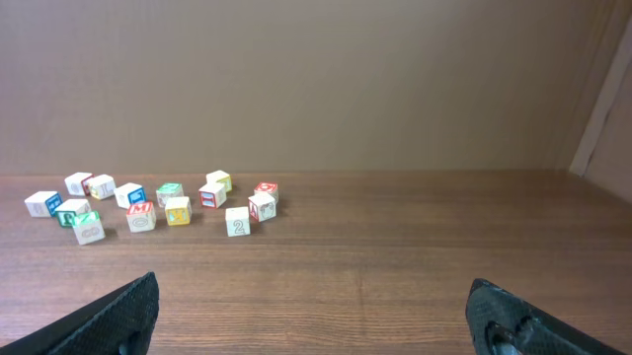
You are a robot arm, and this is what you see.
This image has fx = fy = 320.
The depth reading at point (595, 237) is 43.8cm.
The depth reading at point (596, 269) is 37.7cm.
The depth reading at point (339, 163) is 63.5cm.
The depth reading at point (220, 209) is 50.3cm.
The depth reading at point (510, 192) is 55.5cm.
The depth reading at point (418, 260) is 39.3cm.
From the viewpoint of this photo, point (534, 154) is 63.7cm away.
